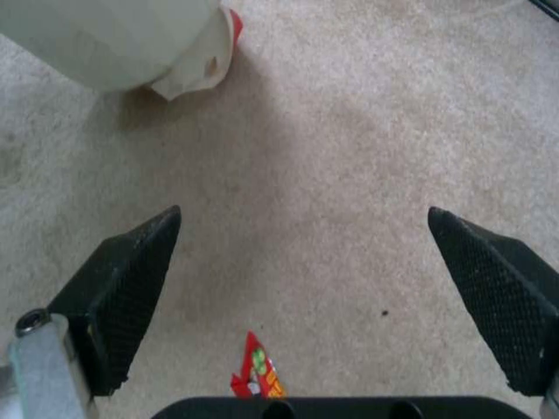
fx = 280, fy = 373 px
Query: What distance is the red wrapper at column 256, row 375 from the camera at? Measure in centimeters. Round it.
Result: approximately 24 cm
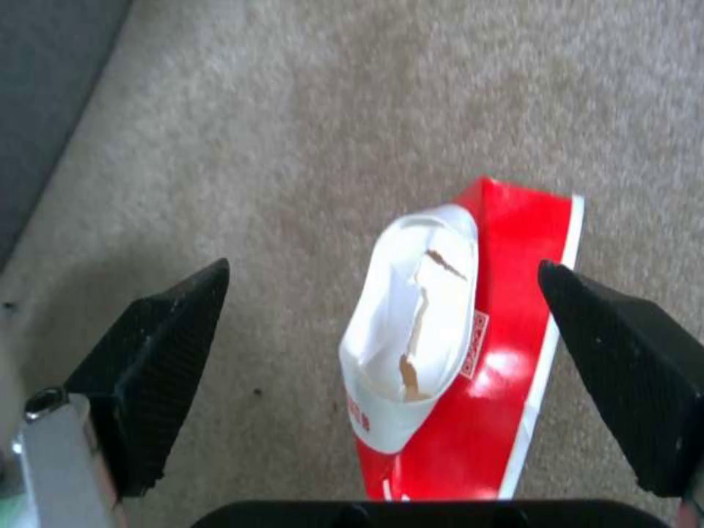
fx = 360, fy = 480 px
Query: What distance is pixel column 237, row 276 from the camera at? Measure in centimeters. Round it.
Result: approximately 26 cm
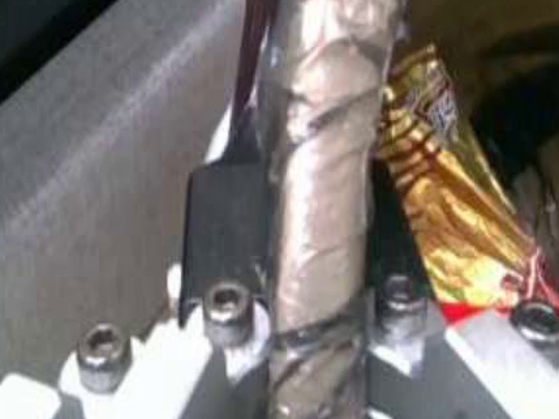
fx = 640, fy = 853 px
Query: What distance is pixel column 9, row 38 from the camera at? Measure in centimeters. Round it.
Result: approximately 29 cm
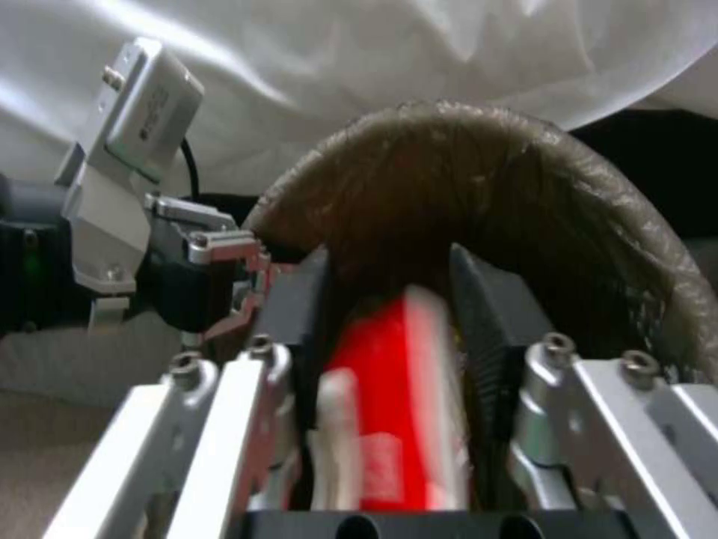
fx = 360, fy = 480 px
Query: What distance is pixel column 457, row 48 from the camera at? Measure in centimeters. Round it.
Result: approximately 29 cm
